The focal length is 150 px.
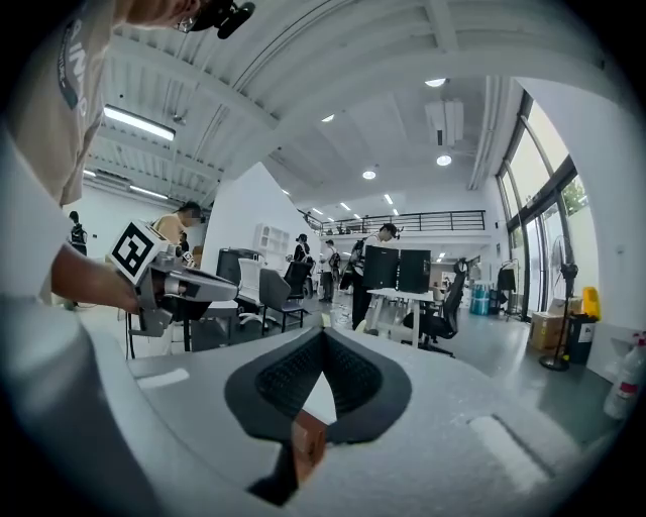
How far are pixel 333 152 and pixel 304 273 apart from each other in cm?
491.8

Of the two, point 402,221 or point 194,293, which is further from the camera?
point 402,221

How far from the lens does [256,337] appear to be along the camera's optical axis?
1.463 metres

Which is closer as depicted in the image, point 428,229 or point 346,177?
point 428,229

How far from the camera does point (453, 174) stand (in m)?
4.106

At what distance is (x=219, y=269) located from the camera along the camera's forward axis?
2.182m

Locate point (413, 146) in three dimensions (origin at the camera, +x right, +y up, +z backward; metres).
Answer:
(2.782, 3.471, -3.870)

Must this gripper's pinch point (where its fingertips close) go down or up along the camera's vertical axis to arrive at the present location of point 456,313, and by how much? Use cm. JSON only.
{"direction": "down", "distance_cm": 48.4}

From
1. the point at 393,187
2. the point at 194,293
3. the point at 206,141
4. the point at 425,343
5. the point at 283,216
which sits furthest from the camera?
the point at 393,187

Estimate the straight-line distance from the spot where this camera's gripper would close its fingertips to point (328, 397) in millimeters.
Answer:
469

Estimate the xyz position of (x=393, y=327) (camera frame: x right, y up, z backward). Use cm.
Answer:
(57.9, -61.4, -118.5)

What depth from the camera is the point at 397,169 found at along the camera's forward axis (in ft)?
16.930

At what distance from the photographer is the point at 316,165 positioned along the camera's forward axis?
5.720 metres

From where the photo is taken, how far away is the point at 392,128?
3.492 m

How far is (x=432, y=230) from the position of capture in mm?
4481

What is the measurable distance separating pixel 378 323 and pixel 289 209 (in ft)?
12.421

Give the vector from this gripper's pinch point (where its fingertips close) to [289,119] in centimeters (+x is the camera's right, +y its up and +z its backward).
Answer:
(-36.3, 143.8, -112.3)

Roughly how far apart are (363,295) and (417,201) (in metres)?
5.044

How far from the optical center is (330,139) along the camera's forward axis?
4.397m

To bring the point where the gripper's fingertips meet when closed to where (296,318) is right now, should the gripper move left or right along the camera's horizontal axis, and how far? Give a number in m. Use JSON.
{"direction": "left", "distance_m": 0.444}

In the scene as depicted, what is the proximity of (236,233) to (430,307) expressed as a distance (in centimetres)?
337.4

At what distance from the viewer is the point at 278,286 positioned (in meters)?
1.393

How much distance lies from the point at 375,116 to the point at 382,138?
0.808 m

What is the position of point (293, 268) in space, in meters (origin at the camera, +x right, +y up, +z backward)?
(-0.434, -0.160, -2.022)

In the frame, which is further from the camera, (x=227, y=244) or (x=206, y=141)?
(x=227, y=244)

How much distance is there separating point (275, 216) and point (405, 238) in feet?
14.012

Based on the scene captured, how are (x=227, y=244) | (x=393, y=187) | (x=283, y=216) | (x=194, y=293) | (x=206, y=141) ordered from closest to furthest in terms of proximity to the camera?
(x=194, y=293)
(x=206, y=141)
(x=227, y=244)
(x=283, y=216)
(x=393, y=187)
